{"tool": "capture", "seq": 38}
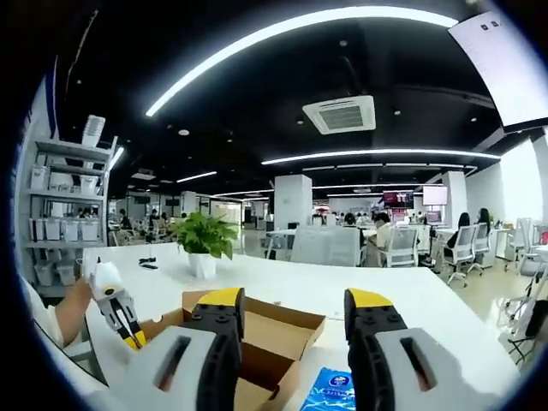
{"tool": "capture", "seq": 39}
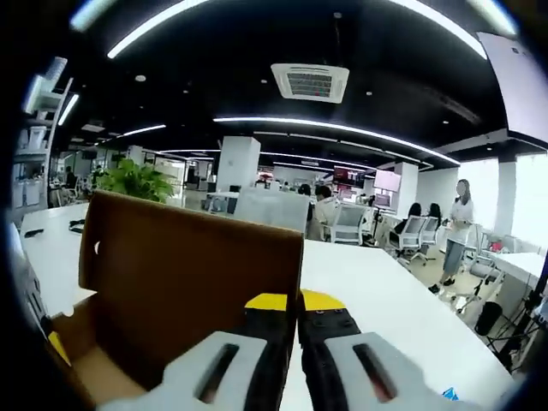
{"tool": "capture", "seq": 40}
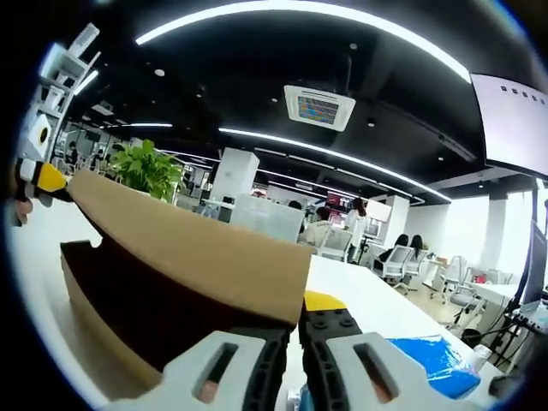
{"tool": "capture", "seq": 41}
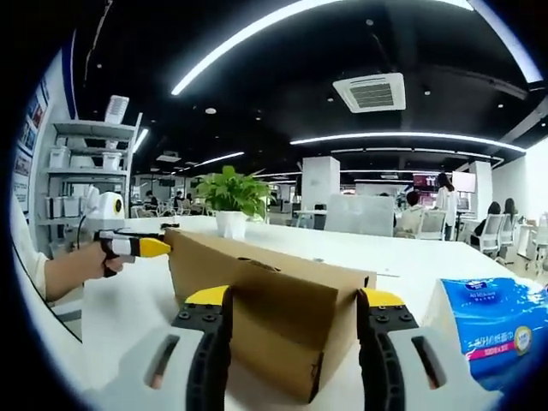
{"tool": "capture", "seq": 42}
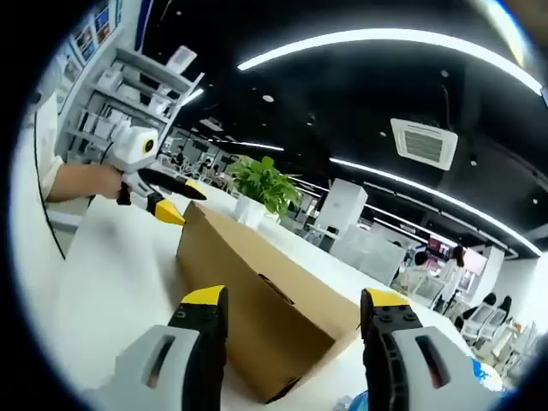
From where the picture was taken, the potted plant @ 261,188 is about 0.78 meters away.
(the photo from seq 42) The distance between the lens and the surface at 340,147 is 3.81 meters.
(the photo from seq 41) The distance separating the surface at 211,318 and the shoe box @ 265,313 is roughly 0.04 meters.
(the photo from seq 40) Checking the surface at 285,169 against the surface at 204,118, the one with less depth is the surface at 204,118.
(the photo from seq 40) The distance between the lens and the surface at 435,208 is 4.01 meters.
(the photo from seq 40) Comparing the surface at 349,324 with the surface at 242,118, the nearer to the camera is the surface at 349,324.
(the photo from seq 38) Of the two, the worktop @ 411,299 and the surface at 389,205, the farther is the surface at 389,205.
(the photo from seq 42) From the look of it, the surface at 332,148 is 4.03 meters from the camera.
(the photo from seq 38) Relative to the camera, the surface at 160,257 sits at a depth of 1.02 meters.
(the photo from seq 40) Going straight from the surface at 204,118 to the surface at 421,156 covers 4.91 meters.
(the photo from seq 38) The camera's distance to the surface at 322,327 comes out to 0.31 meters.
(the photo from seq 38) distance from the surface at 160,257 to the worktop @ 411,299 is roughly 1.48 meters
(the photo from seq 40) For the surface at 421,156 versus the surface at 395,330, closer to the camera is the surface at 395,330.
